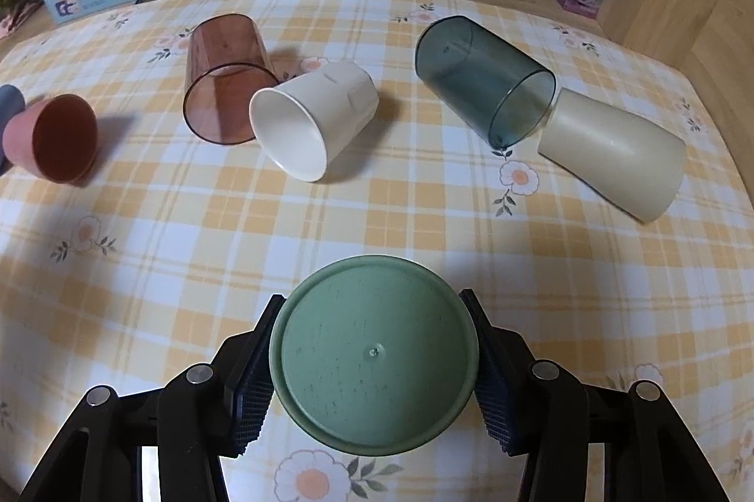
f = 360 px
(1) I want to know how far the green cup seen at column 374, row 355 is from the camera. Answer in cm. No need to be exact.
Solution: 8 centimetres.
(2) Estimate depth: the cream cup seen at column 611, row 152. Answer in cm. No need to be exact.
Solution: 20 centimetres.
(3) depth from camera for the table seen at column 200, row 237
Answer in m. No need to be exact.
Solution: 0.21 metres.
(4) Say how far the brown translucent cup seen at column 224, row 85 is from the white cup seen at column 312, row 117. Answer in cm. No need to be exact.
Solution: 7 centimetres.
